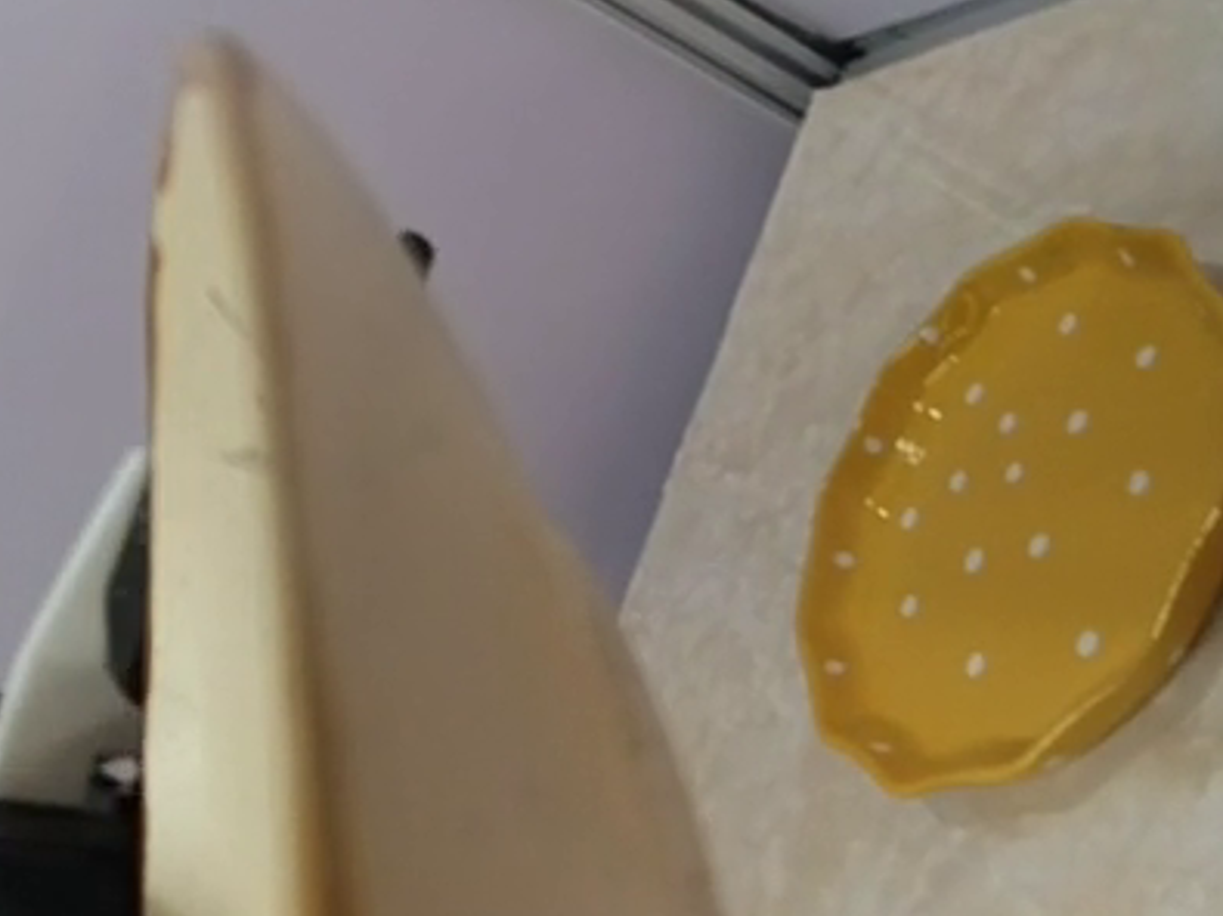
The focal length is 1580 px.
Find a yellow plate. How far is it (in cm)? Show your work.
Location: (1029, 521)
Endpoints: (895, 790), (1172, 236)
Size in pixels = sqrt((1172 - 895)^2 + (790 - 236)^2) = 619 px
Real size ≈ 19.0 cm
Depth = focal length * real size / size in pixels = 1580 * 19.0 / 619 = 48.5 cm
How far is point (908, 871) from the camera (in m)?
0.493
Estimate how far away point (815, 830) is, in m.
0.544
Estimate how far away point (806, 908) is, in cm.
53.1
